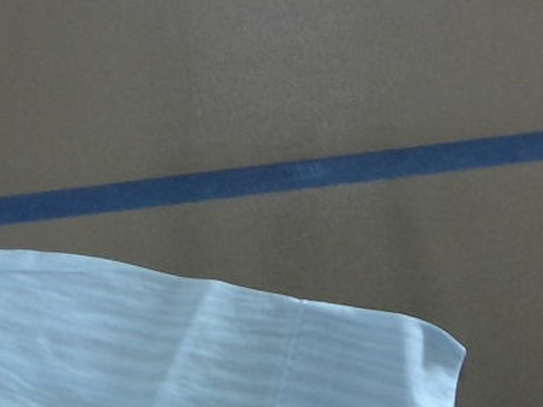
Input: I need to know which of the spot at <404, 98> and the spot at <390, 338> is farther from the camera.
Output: My answer is the spot at <404, 98>.
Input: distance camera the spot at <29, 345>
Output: The depth is 0.199 m.
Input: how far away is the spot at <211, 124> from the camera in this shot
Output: 0.221 m.
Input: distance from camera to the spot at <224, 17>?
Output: Estimated at 0.236 m.
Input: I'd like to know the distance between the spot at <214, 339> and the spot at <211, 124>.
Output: Roughly 0.072 m.
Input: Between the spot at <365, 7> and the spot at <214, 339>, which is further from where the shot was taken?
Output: The more distant is the spot at <365, 7>.
